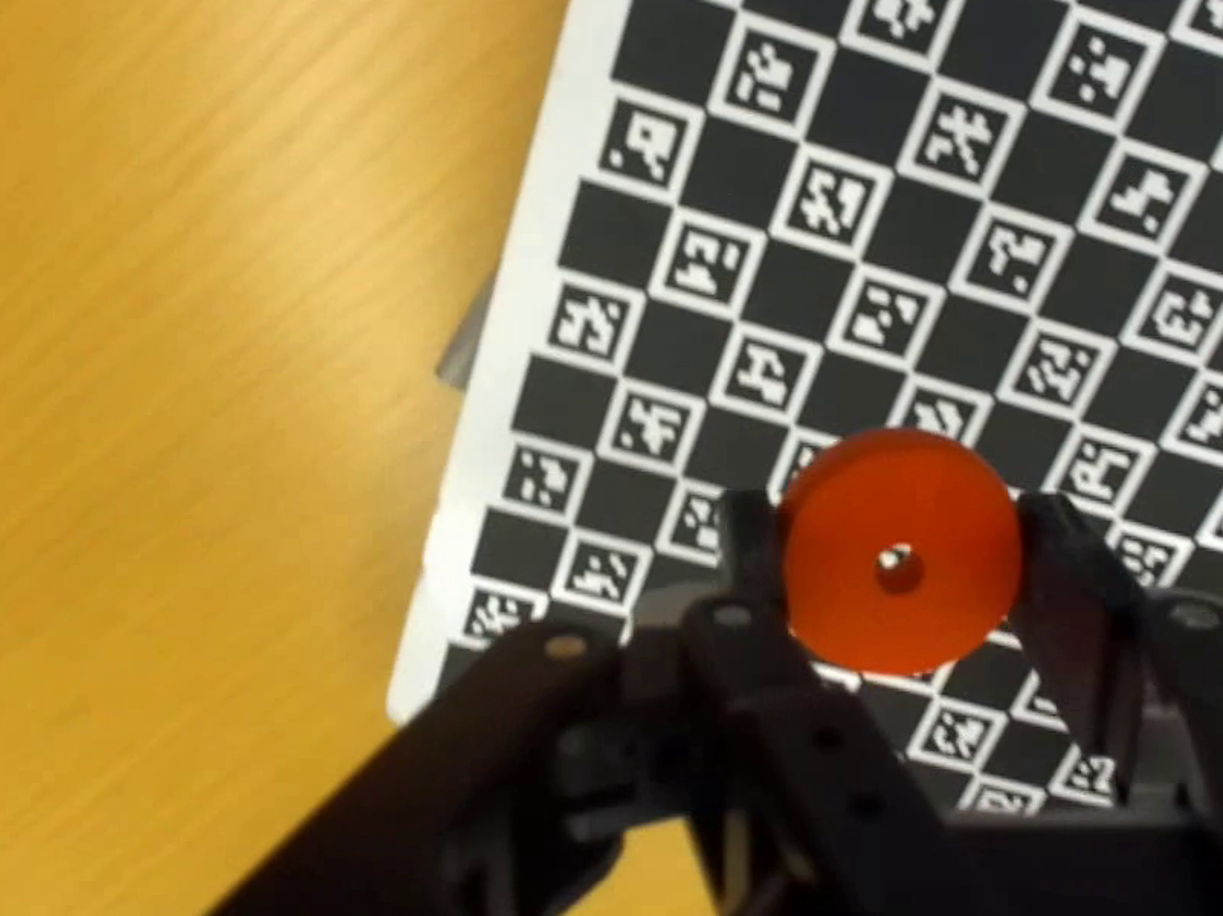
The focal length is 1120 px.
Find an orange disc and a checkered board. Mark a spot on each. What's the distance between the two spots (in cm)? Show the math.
Orange disc: at (897, 513), depth ≈ 15.7 cm
Checkered board: at (1060, 150), depth ≈ 22.4 cm
Difference across the image ≈ 8.0 cm
Depth difference = 22.4 - 15.7 = 6.7 cm
Distance = √(difference across the image² + depth difference²) = √(8.0² + 6.7²) = 10.4 cm
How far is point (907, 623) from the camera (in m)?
0.161
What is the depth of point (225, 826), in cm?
32.9
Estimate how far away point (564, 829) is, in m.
0.117
